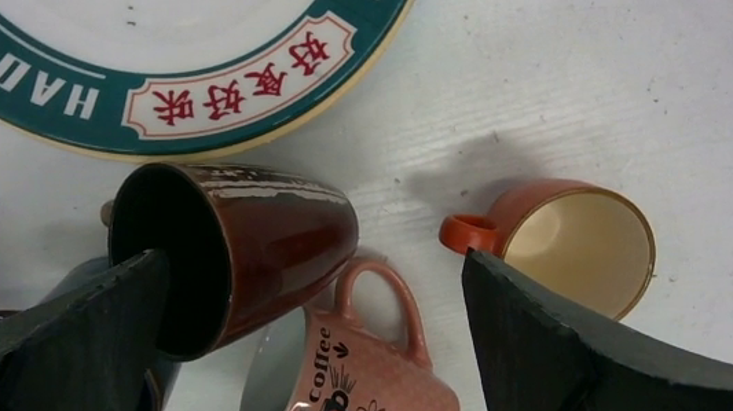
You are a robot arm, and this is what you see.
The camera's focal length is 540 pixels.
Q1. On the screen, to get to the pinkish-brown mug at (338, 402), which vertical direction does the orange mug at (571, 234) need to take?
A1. down

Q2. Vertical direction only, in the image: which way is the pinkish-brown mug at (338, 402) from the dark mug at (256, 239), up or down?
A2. down

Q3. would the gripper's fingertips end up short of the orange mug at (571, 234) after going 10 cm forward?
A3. No.

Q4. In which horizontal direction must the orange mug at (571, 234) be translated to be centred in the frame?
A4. left

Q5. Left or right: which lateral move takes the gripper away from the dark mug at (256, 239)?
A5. right

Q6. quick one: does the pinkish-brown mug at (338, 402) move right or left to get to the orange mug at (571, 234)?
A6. right

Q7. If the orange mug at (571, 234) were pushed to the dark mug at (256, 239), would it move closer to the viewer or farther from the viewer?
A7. closer

